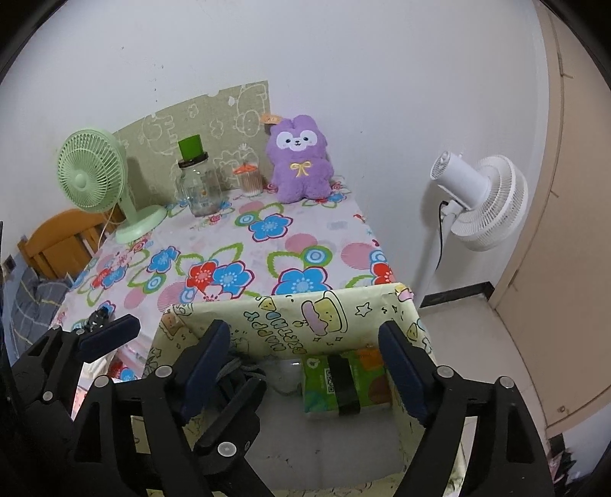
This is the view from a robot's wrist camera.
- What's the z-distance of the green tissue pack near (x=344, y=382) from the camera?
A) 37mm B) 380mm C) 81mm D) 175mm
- D) 175mm
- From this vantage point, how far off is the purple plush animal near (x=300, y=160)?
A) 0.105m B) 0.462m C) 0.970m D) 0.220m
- B) 0.462m
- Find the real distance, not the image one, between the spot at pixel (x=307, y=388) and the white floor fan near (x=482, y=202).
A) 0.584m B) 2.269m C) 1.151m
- A) 0.584m
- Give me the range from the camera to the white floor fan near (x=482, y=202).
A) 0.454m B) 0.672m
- A) 0.454m
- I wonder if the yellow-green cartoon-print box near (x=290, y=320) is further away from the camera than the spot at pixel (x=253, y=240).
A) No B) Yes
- A) No
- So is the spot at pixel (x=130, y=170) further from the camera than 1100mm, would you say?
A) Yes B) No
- B) No
